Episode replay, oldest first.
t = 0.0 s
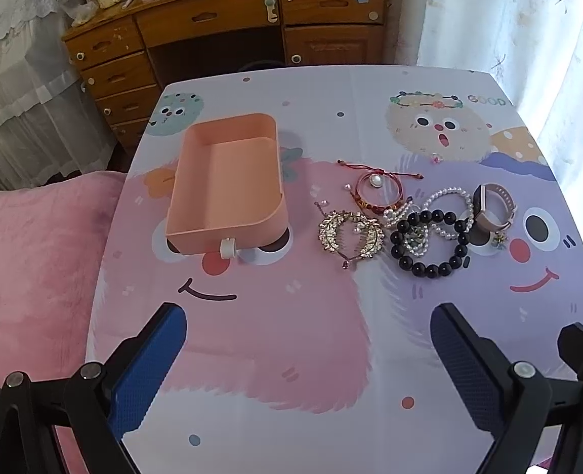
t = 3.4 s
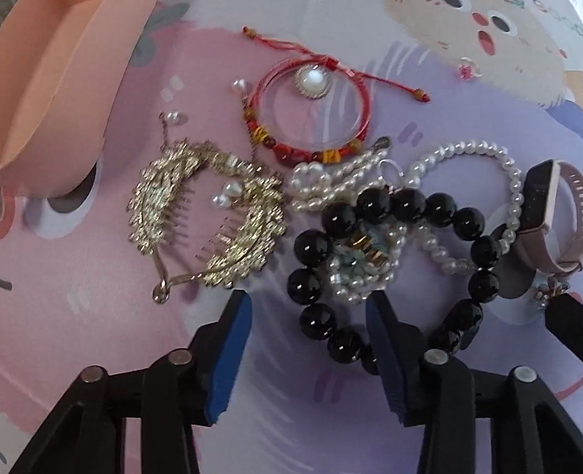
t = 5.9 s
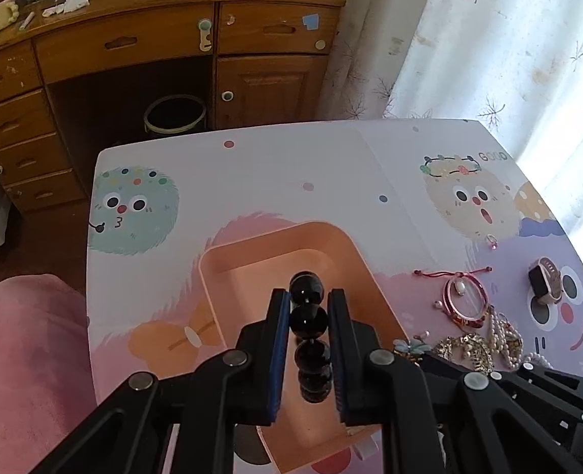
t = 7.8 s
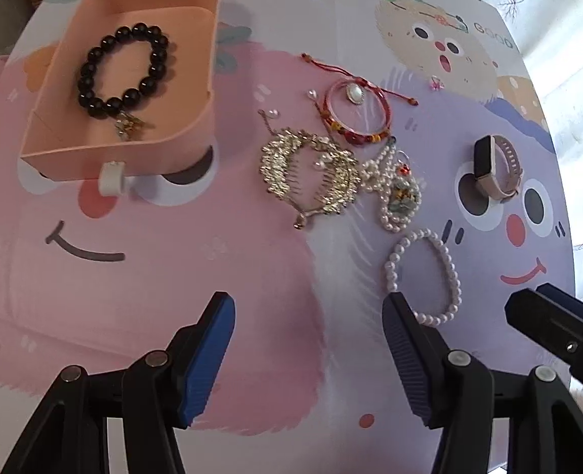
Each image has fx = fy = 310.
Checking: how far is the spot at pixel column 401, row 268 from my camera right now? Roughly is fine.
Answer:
~0.22 metres.
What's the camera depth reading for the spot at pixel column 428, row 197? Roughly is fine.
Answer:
~0.24 metres.
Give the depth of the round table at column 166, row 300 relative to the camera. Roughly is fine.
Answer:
~0.19 metres.
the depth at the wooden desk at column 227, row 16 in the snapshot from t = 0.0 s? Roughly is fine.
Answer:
~0.80 metres.
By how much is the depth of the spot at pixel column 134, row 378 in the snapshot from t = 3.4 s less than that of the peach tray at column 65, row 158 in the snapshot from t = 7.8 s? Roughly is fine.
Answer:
0.08 metres.
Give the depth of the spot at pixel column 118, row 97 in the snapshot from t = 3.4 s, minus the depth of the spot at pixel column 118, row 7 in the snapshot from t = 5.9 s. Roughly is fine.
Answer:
-0.35 metres.
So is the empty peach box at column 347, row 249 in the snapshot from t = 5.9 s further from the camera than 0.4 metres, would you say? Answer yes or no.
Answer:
No.
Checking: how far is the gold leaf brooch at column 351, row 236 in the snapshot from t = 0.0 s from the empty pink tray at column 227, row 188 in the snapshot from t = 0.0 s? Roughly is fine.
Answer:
~0.17 metres.
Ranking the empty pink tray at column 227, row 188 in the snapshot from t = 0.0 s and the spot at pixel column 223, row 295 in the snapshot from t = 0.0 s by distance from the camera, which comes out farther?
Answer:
The empty pink tray at column 227, row 188 in the snapshot from t = 0.0 s.
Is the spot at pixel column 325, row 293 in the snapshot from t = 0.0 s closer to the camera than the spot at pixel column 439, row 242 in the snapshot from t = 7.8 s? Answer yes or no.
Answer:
No.
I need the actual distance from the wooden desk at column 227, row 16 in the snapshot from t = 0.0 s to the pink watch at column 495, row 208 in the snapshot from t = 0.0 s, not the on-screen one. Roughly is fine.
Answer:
~0.95 metres.
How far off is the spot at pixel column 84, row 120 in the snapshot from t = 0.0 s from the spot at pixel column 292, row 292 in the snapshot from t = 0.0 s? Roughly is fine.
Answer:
~1.38 metres.
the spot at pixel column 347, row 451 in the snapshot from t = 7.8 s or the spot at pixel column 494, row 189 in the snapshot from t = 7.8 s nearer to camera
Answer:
The spot at pixel column 347, row 451 in the snapshot from t = 7.8 s.
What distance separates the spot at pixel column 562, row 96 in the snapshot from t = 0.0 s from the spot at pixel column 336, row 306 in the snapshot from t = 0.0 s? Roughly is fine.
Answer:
~0.44 metres.
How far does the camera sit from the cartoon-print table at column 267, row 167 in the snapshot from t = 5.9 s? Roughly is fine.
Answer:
~0.36 metres.
